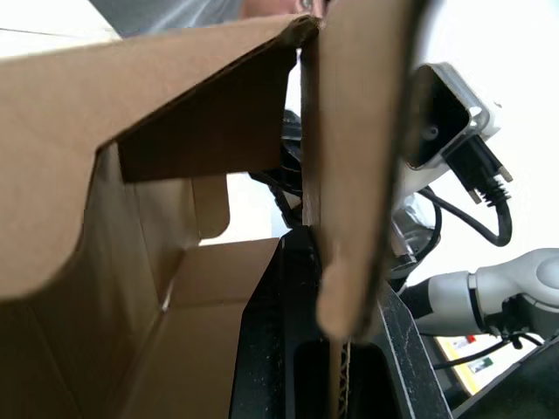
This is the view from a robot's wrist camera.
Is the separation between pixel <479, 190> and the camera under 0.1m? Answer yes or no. No.
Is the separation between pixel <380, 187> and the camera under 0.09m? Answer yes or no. Yes.
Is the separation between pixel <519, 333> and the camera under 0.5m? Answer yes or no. Yes.
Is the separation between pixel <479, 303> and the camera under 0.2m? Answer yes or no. No.
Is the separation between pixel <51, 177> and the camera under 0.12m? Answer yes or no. Yes.
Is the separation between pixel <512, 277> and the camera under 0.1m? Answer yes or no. No.
